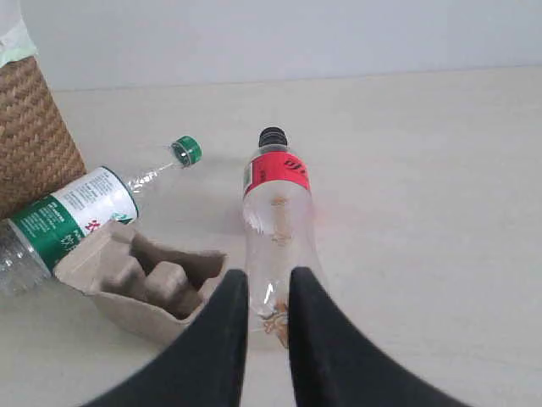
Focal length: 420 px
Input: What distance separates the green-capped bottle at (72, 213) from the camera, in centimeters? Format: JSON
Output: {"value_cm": 36}
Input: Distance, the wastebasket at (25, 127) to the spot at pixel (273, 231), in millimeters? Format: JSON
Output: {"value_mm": 252}
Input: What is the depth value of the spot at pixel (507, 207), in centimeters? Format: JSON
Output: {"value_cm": 38}
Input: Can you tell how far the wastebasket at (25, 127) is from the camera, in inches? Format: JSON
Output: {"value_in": 16}
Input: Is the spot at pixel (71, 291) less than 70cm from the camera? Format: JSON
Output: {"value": true}
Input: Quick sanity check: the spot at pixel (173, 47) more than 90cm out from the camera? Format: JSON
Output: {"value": false}
